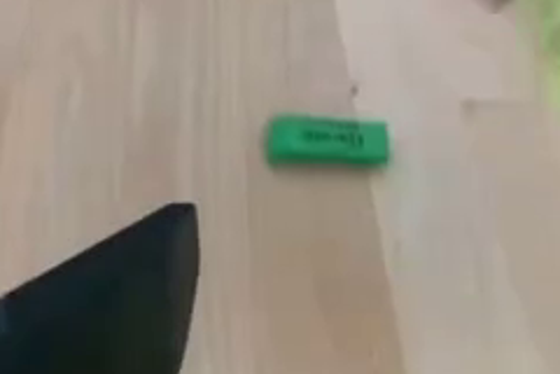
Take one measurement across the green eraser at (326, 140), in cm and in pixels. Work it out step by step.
True size ≈ 4.9 cm
Opposite edges: (264, 140), (388, 140)
Apparent size = 388 − 264 = 124 px
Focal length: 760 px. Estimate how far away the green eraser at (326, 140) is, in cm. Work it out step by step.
Distance = focal length × true size ÷ apparent size = 760 × 4.9 ÷ 124 = 30.0 cm
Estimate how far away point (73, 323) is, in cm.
7.0
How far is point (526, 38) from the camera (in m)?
0.375
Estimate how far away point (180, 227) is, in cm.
9.7
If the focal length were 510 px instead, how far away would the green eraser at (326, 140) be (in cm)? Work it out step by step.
Distance = focal length × true size ÷ apparent size = 510 × 4.9 ÷ 124 = 20.2 cm
